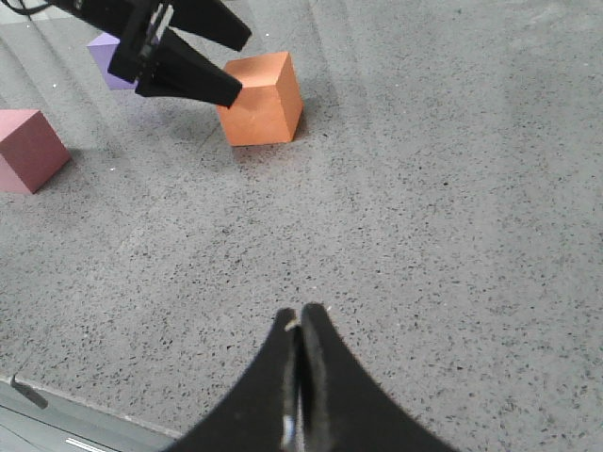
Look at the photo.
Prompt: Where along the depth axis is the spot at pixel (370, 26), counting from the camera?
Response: The spot at pixel (370, 26) sits about 56.8 cm away.

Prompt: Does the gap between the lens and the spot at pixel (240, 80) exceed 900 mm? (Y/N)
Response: N

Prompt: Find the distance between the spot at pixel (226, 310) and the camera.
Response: Somewhere near 30.1 cm.

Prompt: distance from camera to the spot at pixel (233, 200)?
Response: 38.3 cm from the camera.

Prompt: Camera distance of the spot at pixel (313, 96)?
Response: Close to 47.8 cm.

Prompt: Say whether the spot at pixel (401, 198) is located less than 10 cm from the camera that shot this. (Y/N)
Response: N

